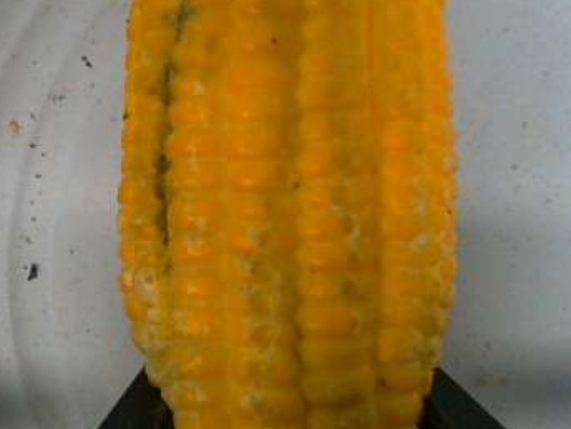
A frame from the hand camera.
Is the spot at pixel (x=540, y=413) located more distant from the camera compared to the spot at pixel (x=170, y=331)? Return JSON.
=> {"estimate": true}
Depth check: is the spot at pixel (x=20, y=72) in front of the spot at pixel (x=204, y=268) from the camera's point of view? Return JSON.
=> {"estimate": false}
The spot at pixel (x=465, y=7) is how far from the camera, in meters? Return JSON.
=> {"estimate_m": 0.126}
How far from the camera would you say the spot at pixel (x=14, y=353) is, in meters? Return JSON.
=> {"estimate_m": 0.116}
